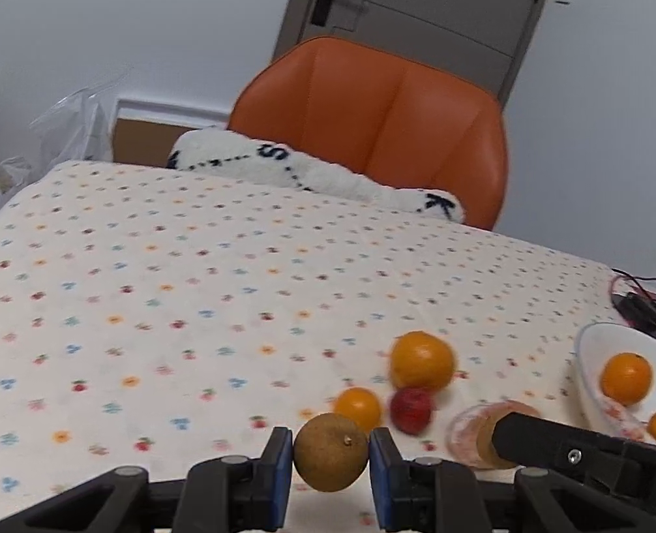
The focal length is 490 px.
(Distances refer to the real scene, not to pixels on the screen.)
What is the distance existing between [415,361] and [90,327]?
17.6 centimetres

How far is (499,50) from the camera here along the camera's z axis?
1.616m

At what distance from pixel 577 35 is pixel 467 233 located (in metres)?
1.287

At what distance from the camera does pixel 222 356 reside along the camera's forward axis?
25.2cm

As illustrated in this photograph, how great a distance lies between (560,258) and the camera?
576 mm

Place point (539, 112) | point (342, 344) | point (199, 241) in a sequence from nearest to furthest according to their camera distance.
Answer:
point (342, 344) < point (199, 241) < point (539, 112)

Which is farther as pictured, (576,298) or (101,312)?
(576,298)

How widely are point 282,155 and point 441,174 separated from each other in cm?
26.3

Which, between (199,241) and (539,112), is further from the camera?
(539,112)

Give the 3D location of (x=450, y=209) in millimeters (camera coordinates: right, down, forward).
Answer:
(188, -90, 732)

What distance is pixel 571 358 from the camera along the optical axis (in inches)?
14.03

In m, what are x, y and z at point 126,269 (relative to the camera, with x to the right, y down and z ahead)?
(-0.130, -0.001, 0.296)

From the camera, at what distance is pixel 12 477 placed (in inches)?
5.91

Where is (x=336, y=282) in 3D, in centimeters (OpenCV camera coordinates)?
(0.6, 1.1, 35.3)

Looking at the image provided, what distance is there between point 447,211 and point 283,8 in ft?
3.617

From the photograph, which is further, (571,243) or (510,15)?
(510,15)

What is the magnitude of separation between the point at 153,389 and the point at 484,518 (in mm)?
183

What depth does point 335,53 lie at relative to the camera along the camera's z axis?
81.2 centimetres

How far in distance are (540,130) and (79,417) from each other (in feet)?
5.415

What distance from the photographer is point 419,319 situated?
0.341 m

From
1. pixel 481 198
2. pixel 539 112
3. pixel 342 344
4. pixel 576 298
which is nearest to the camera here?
pixel 342 344

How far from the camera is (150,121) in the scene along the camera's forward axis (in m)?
1.475

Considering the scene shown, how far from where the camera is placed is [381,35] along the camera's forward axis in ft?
5.041
